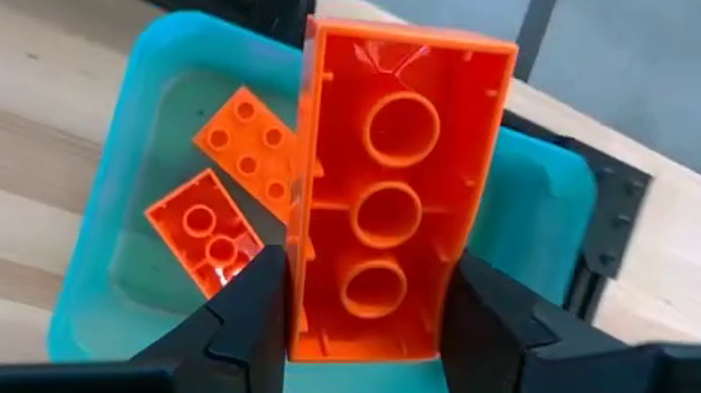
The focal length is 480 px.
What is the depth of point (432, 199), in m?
0.087
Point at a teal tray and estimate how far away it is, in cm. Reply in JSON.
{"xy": [128, 292], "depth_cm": 21.7}
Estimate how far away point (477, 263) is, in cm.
9.1
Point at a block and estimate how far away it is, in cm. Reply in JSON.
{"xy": [406, 83], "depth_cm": 8.0}
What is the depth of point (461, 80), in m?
0.081
